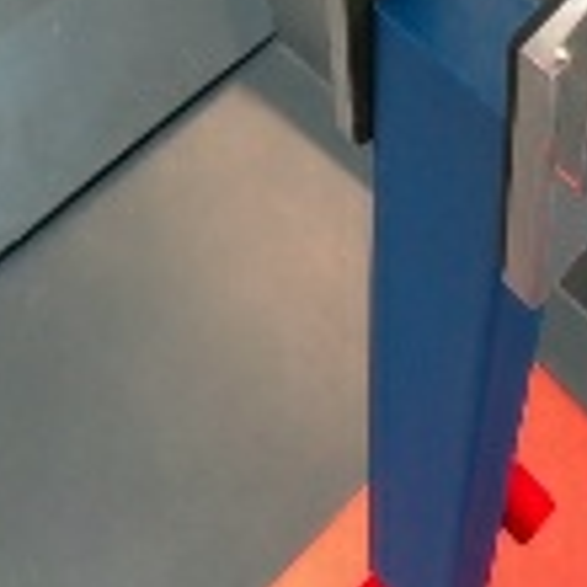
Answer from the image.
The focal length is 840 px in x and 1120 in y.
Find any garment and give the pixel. I'd need a view that shows the garment, and this one doesn't.
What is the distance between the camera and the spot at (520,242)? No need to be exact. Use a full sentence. The camera's distance to the spot at (520,242) comes out to 5 inches.
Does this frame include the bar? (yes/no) yes
